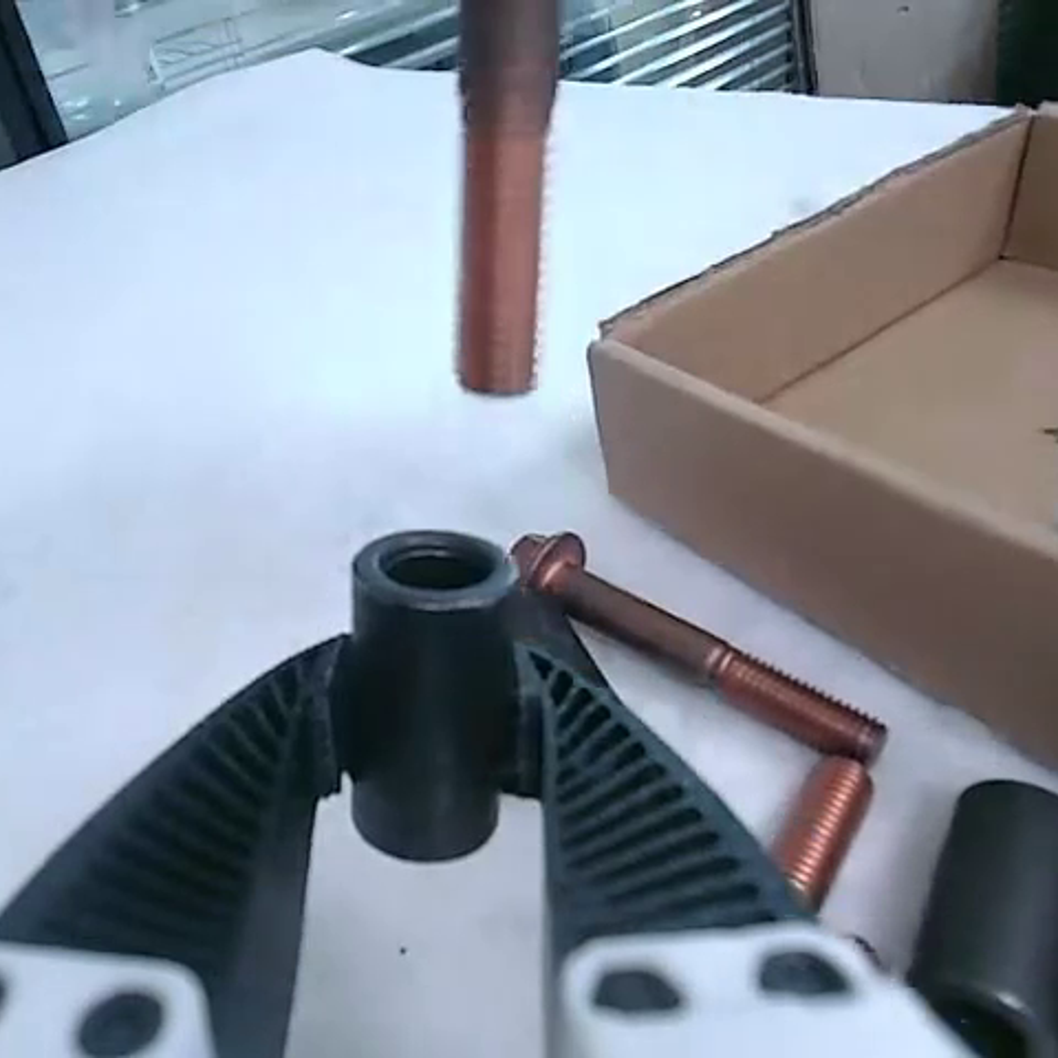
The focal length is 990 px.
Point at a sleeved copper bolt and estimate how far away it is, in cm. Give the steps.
Pixel: (757, 688)
Endpoints: (519, 542), (872, 759)
Span in the image = sqrt((872 - 519)^2 + (759 - 542)^2) = 414 px
Actual span: about 7.3 cm
Depth = focal length * actual span / span in the image = 990 * 7.3 / 414 = 17.5 cm
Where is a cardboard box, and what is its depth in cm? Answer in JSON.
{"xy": [865, 413], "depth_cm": 24.1}
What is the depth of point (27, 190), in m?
0.485
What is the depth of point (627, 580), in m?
0.206
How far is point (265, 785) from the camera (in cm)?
9.9
